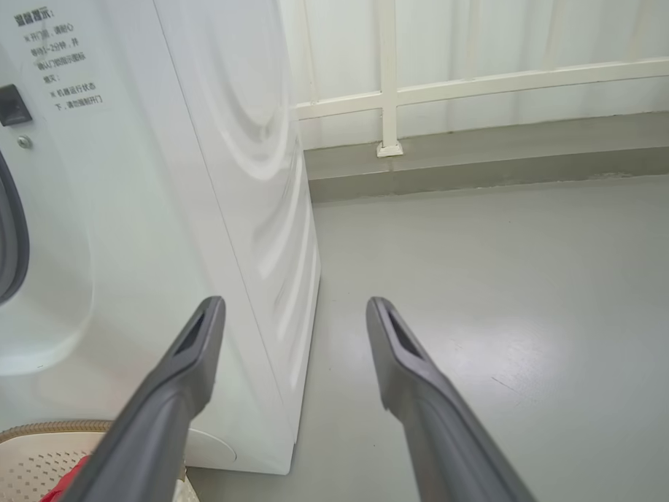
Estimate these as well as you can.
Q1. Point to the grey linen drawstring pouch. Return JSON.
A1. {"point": null}

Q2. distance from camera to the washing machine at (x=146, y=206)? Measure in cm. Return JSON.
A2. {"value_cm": 20.3}

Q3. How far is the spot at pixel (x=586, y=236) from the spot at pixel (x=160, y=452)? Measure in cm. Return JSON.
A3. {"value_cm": 87.2}

